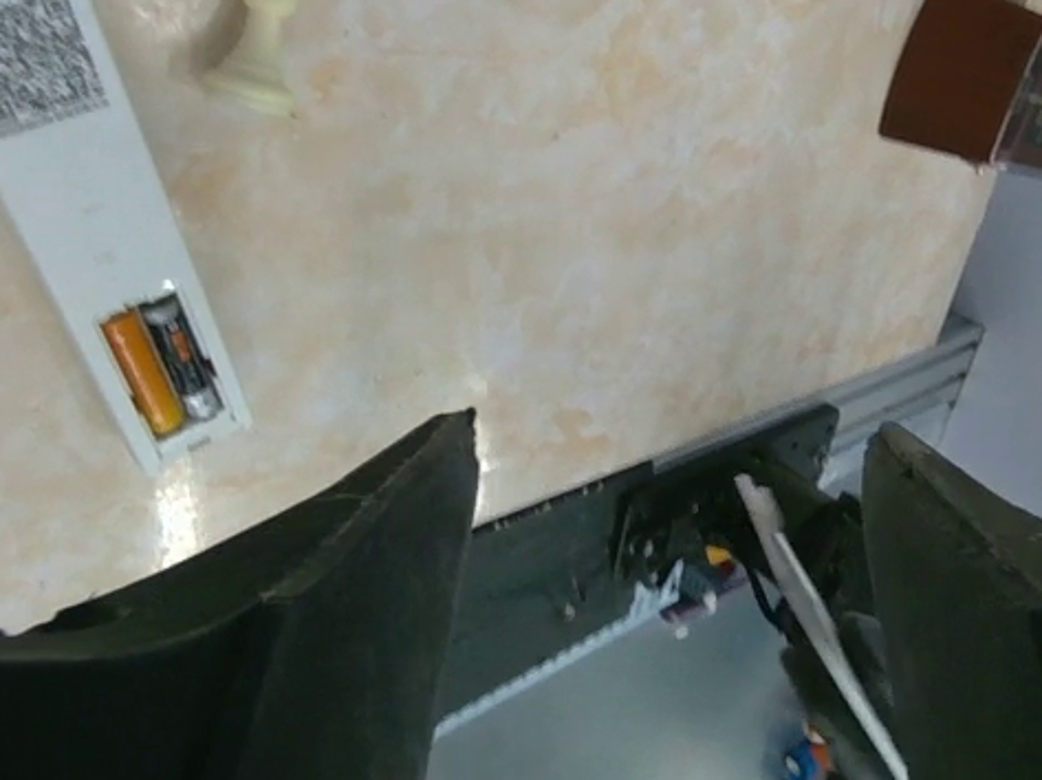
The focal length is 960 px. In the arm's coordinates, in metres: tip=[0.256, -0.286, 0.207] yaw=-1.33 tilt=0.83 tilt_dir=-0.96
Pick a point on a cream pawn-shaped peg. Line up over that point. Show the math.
Cream pawn-shaped peg: at (245, 78)
Going straight down, the gripper lands at: (165, 115)
Gap right in the image ≈ 0.016 m
Gap up in the image ≈ 0.010 m
Image right, in the arm's axes = (cos(yaw), sin(yaw)) = (cos(-1.33), sin(-1.33)) = (0.238, -0.971)
Image up, in the arm's axes = (-sin(yaw), cos(yaw)) = (0.971, 0.238)
Move = gap right × image right + gap up × image up = 0.016 × (0.238, -0.971) + 0.010 × (0.971, 0.238) = (0.014, -0.013) m
Goal = tip + move = (0.256, -0.286) + (0.014, -0.013) = (0.270, -0.299) m
Length of the move = √(0.014² + (-0.013)²) = 0.019 m
Already lined up (within 0.02 m)? 0.019 < 0.02, so yes
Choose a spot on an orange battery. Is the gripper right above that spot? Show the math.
Orange battery: at (148, 386)
Going straight down, the gripper lands at: (165, 115)
Gap right in the image ≈ -0.031 m
Gap up in the image ≈ -0.069 m
Image right, in the arm's axes = (cos(yaw), sin(yaw)) = (cos(-1.33), sin(-1.33)) = (0.238, -0.971)
Image up, in the arm's axes = (-sin(yaw), cos(yaw)) = (0.971, 0.238)
Move = gap right × image right + gap up × image up = -0.031 × (0.238, -0.971) + (-0.069) × (0.971, 0.238) = (-0.074, 0.014) m
Goal = tip + move = (0.256, -0.286) + (-0.074, 0.014) = (0.182, -0.272) m
Length of the move = √((-0.074)² + 0.014²) = 0.075 m
Lined up (within 0.02 m)? 0.075 ≥ 0.02, so no
